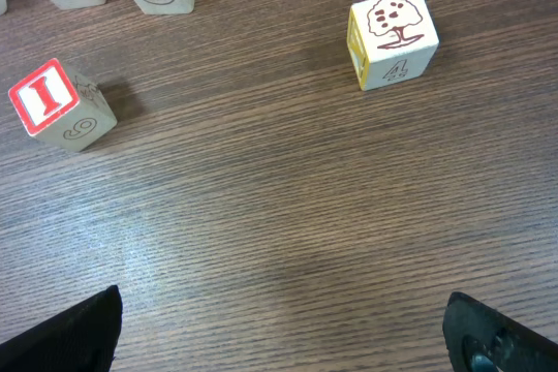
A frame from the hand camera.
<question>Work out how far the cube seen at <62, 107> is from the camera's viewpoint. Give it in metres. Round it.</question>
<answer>0.16</answer>
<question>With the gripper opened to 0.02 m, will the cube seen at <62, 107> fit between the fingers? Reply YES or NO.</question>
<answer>NO</answer>
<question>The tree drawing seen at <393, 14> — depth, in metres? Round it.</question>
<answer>0.14</answer>
